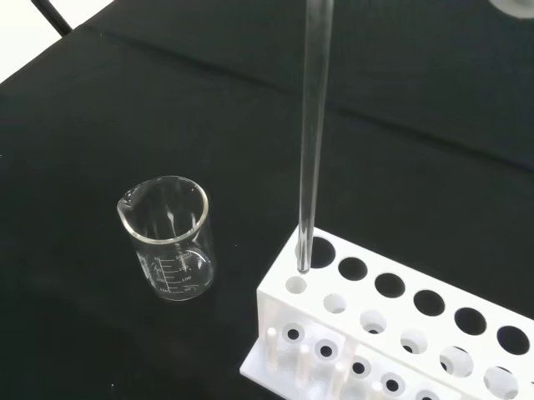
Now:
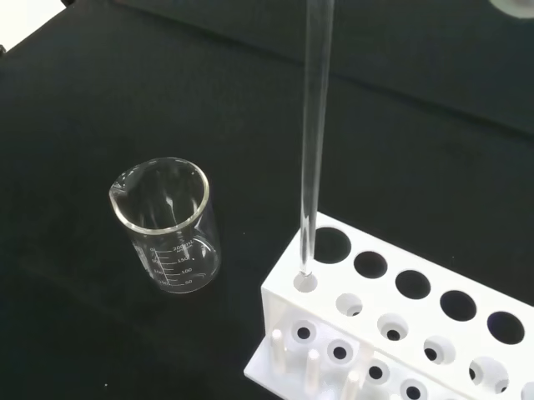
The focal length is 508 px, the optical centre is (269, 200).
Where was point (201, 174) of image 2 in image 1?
[201, 191]
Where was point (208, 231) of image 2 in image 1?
[204, 243]
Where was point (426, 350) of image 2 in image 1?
[403, 346]
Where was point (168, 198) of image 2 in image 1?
[169, 213]
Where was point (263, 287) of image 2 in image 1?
[258, 289]
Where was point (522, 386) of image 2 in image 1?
[484, 371]
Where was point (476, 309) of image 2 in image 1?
[445, 305]
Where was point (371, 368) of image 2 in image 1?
[354, 364]
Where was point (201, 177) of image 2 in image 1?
[201, 194]
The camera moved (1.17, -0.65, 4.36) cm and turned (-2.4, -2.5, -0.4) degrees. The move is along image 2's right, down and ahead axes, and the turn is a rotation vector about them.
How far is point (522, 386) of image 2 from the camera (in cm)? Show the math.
In image 1: (484, 371)
Lens distortion: small
With the camera's turn undone = (484, 371) rotated by (2.4, 2.5, 0.4) degrees = (506, 352)
Disparity in y = 352 - 386 = -34 px
Pixels from centre = 352 - 200 = 152 px
Depth = (focal length · move down - pixels from centre · move ahead) / disparity = (508 · (-0.65) - 152 · 4.36) / (-34) = (-330.2 - 662.72) / (-34) = -992.92 / (-34) = 29.2 cm
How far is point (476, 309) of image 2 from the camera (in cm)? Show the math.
In image 1: (445, 305)
Lens distortion: small
With the camera's turn undone = (445, 305) rotated by (2.4, 2.5, 0.4) degrees = (468, 286)
Disparity in y = 286 - 309 = -23 px
Pixels from centre = 286 - 200 = 86 px
Depth = (focal length · move down - pixels from centre · move ahead) / disparity = (508 · (-0.65) - 86 · 4.36) / (-23) = (-330.2 - 374.96) / (-23) = -705.16 / (-23) = 30.7 cm
